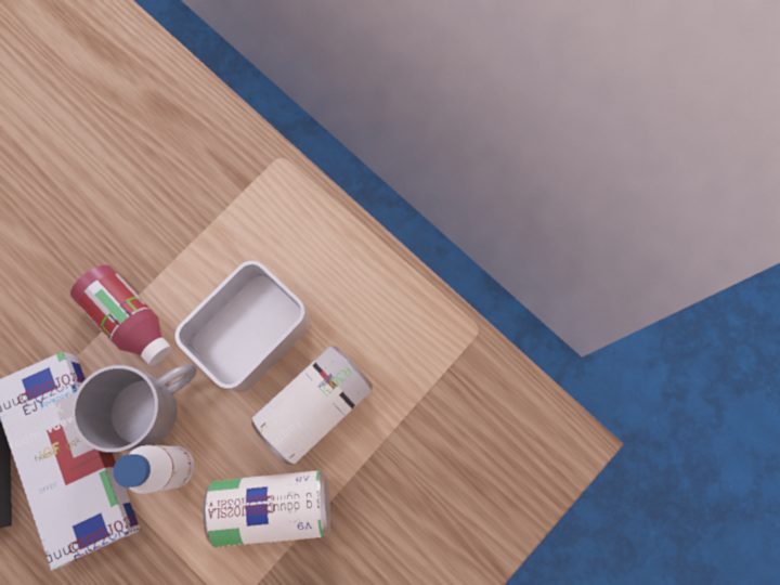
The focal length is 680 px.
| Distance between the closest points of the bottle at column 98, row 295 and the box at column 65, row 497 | 4.4 cm |
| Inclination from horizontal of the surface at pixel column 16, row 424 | 0 degrees |
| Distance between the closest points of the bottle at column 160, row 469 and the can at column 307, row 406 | 7.9 cm |
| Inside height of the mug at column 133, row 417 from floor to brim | 7.9 cm |
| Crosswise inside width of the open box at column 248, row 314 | 8.5 cm |
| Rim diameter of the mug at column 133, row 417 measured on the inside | 8.0 cm |
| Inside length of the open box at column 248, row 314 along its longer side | 11.7 cm |
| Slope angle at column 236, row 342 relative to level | 0 degrees |
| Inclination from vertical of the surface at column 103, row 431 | 5 degrees |
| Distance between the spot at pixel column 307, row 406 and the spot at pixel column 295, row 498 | 9.1 cm |
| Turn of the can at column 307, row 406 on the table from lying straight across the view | 43 degrees |
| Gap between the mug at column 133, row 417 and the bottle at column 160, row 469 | 0.5 cm |
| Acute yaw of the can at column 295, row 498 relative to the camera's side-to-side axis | 5 degrees |
